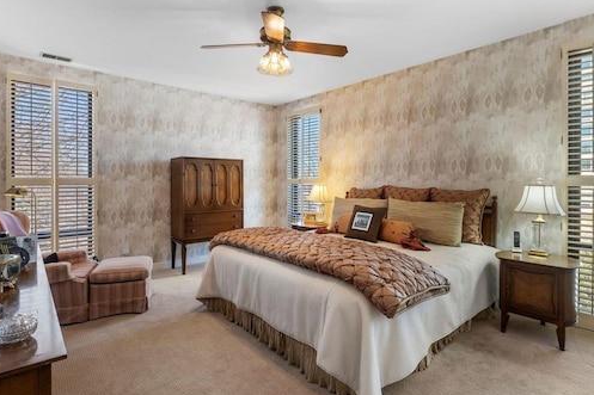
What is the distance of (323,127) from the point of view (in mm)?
5257

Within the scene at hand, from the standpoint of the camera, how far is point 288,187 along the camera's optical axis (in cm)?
602

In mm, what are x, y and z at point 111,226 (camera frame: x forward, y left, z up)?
(4597, 2502, -379)

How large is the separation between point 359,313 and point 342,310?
11 cm

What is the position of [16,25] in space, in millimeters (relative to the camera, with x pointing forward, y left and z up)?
(3100, 2599, 1601)

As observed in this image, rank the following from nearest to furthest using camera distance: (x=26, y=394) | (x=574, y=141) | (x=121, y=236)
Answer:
(x=26, y=394) < (x=574, y=141) < (x=121, y=236)

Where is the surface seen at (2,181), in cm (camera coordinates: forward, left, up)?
(387, 333, 18)

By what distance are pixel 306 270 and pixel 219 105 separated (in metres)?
3.91

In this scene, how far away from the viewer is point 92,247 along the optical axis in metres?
4.48

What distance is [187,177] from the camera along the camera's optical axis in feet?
15.5

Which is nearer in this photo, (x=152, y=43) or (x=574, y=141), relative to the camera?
(x=574, y=141)

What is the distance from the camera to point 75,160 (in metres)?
4.31

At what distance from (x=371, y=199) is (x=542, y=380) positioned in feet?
7.51

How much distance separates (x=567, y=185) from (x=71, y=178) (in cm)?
544

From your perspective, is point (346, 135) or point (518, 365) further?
point (346, 135)

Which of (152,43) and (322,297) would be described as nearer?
(322,297)

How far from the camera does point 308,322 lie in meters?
2.24

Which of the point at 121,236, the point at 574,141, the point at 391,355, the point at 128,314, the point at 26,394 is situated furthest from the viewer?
the point at 121,236

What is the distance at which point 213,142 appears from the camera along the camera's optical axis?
18.0 ft

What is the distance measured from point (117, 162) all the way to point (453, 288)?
14.3 feet

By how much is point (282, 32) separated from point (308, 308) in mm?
2022

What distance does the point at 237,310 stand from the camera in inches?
122

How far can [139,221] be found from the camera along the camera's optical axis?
15.8ft
